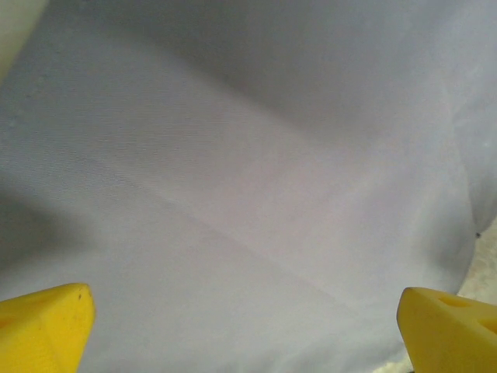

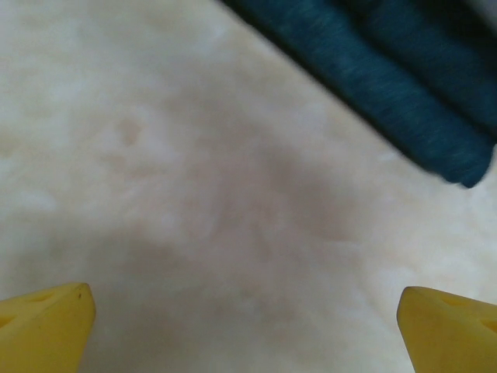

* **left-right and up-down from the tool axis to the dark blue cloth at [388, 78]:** 6.4 cm right; 5.7 cm up.
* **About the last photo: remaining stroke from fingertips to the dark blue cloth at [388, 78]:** 7.6 cm.
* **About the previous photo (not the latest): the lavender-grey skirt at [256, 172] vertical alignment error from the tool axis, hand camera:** 1.9 cm up.
